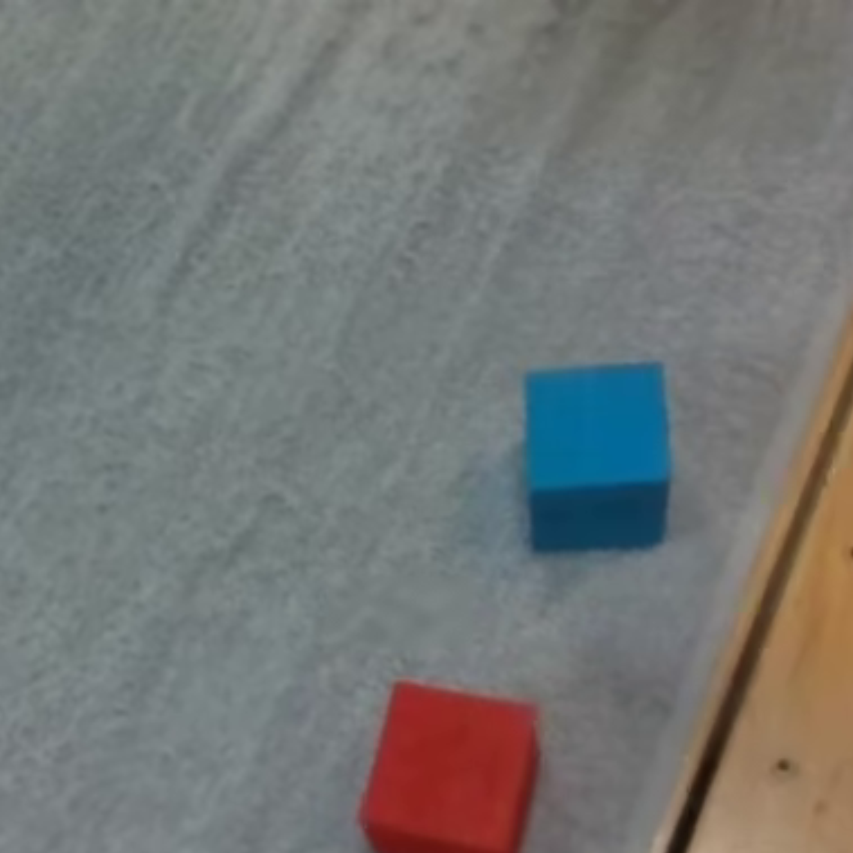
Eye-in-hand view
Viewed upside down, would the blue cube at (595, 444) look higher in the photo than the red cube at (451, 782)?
no

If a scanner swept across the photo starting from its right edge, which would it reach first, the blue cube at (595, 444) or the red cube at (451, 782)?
the blue cube

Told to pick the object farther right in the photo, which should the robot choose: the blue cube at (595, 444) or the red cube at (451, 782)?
the blue cube

